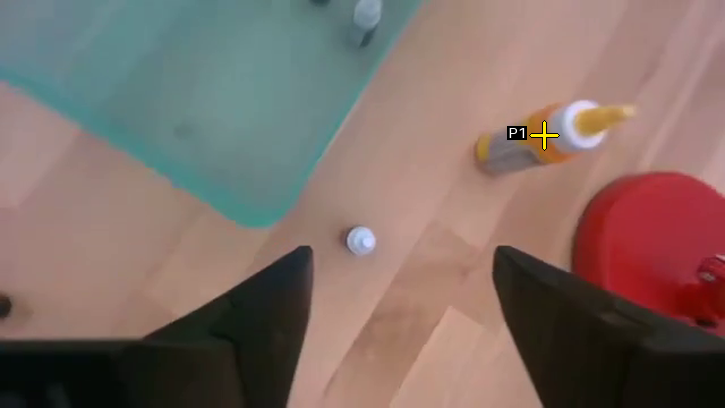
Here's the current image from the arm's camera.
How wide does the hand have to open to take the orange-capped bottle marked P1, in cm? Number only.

3

